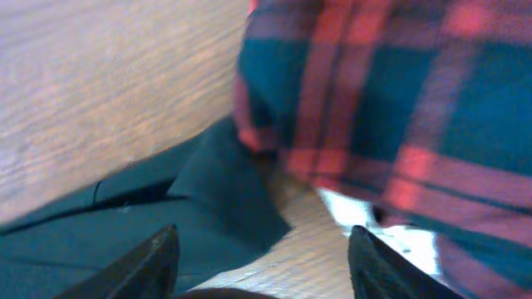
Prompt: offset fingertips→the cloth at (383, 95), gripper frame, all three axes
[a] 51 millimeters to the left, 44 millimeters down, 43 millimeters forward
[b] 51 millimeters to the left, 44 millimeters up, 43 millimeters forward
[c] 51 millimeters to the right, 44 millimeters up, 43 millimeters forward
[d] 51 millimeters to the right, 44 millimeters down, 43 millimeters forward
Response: c

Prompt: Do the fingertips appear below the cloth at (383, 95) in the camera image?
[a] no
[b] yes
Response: b

